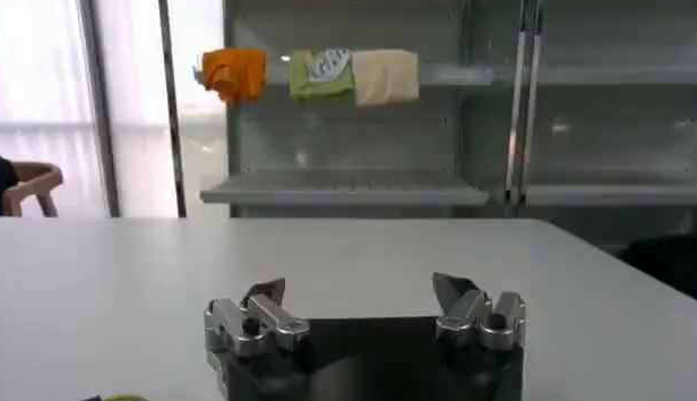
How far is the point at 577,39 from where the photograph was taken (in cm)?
127.0

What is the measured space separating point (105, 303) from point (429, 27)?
144.3 centimetres

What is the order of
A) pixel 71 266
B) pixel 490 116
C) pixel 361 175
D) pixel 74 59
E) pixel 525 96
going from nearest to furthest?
pixel 71 266 → pixel 525 96 → pixel 490 116 → pixel 361 175 → pixel 74 59

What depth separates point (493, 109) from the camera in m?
1.151

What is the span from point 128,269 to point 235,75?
31.91 inches

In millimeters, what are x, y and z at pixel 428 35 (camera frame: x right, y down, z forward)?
(310, -638, 1454)

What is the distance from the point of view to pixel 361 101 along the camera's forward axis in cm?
110.4

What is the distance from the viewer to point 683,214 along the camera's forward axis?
1467 mm

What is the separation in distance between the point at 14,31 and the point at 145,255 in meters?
1.979

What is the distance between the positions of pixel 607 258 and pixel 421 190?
2.430 ft

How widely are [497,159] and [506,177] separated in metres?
0.105

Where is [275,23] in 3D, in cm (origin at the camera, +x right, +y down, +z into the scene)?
(-28.3, -68.6, 146.2)

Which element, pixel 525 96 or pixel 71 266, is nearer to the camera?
pixel 71 266

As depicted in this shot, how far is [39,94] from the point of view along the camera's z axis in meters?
1.784

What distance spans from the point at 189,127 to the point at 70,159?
0.650 meters

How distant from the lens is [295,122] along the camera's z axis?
1.506 metres

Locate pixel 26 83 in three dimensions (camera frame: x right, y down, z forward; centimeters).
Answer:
(-151.6, -55.1, 177.5)

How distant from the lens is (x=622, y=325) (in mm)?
308

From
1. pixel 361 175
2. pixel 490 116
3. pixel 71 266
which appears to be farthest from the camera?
pixel 361 175

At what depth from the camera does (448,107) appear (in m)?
1.471

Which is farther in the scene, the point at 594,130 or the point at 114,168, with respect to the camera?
the point at 114,168

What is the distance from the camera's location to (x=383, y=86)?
110.6 cm

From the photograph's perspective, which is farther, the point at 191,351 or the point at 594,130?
the point at 594,130
